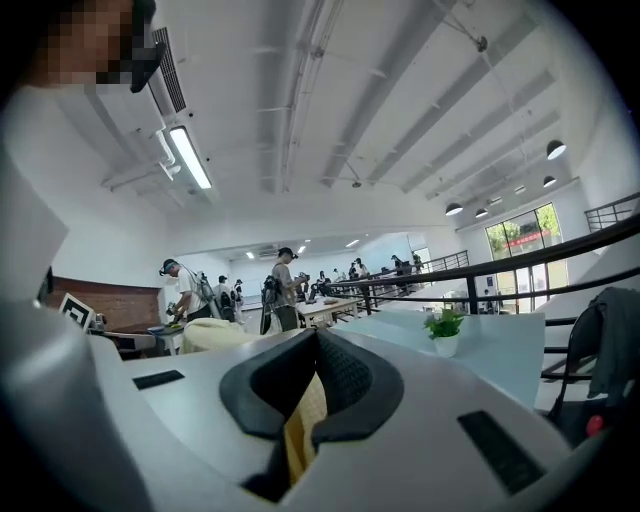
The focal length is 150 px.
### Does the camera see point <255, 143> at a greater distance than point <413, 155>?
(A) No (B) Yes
A

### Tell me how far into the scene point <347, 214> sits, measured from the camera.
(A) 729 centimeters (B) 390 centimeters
B

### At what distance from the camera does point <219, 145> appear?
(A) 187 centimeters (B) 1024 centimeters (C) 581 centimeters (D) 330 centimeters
A

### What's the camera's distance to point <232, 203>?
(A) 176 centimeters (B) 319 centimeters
B

